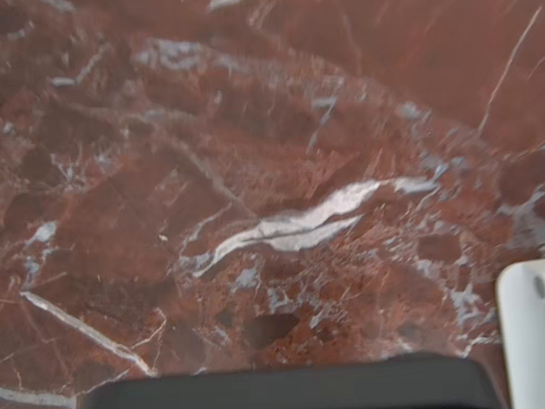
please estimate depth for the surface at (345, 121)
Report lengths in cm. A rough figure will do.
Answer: Roughly 17 cm.
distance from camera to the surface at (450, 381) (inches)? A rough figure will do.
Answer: About 2 in from the camera.
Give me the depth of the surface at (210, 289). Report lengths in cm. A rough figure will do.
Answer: 18 cm, roughly.
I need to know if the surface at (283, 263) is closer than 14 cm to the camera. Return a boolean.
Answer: False
